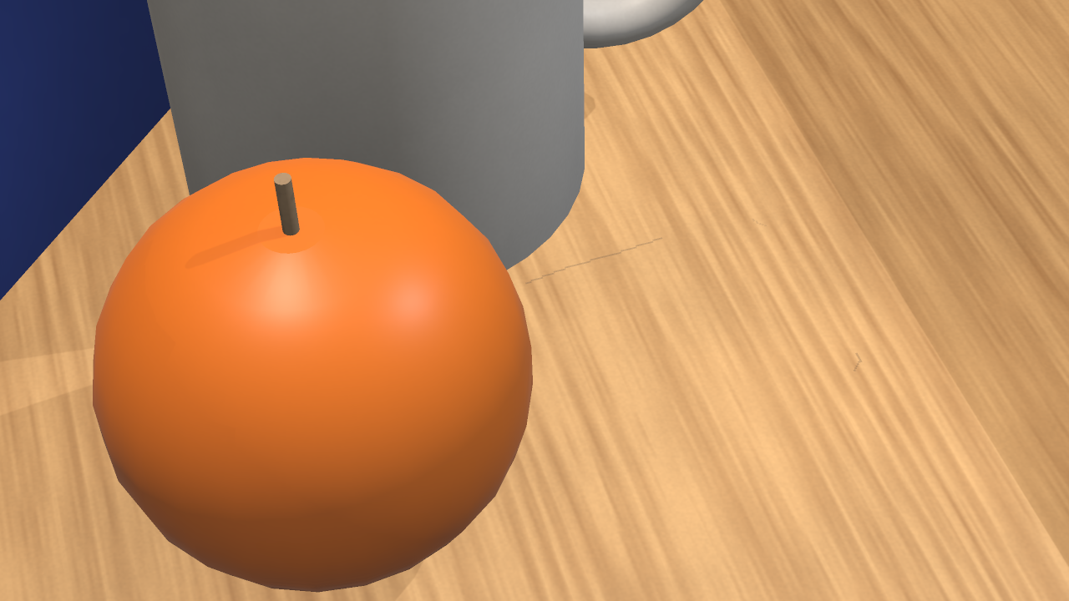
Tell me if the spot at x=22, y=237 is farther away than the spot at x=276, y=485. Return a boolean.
true

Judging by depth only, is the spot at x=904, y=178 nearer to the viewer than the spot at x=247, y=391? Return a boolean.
false

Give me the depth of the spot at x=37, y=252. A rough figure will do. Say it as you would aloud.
thirty-six centimetres

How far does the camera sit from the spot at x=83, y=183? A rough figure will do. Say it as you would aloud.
thirty-seven centimetres

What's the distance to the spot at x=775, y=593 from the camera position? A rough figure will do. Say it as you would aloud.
thirty-one centimetres

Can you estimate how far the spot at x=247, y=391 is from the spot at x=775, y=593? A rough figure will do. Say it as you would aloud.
ten centimetres

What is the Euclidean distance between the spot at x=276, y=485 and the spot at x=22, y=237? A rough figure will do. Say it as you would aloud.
eleven centimetres

